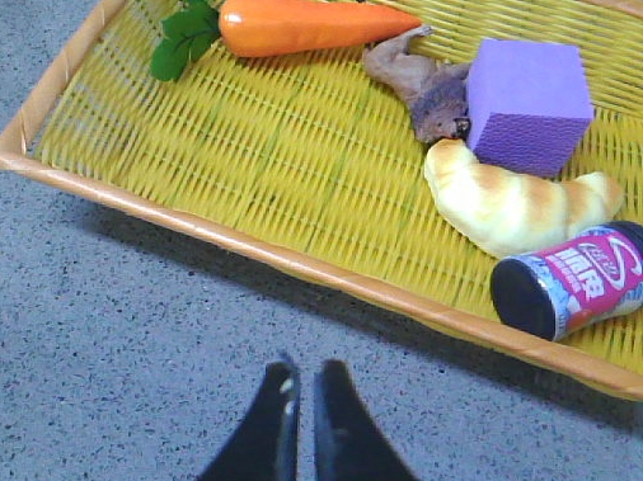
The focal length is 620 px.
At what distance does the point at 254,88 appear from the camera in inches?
16.68

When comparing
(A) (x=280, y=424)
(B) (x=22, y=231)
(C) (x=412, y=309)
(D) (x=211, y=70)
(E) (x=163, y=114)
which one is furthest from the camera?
(D) (x=211, y=70)

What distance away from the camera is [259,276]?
35.5cm

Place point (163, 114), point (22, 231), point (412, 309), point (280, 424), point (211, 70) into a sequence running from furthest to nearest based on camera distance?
point (211, 70) > point (163, 114) > point (22, 231) > point (412, 309) > point (280, 424)

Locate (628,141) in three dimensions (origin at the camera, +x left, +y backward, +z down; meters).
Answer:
(-0.210, -0.437, -0.068)

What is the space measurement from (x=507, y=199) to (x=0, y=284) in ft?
0.918

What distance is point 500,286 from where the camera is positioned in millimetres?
333

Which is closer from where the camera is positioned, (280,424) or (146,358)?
(280,424)

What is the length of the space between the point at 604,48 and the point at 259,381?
12.77 inches

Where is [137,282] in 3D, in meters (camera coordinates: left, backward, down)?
(0.102, -0.343, 0.023)

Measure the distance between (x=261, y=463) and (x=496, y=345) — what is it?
8.13 inches

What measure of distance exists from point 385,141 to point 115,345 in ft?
0.700

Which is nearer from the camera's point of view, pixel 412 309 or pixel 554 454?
pixel 412 309

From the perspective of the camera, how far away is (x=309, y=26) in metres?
0.418

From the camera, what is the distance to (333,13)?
0.423 meters

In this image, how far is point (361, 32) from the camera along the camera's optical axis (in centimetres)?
42.8

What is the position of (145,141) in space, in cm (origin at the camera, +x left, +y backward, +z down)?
(10.9, -38.2, -6.1)

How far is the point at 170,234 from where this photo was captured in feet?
1.189

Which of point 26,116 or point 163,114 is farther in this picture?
point 163,114

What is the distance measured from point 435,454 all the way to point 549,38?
29.6 centimetres

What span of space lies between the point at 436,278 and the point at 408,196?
6.1cm

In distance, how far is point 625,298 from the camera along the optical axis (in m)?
0.319

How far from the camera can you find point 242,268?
35.6 cm
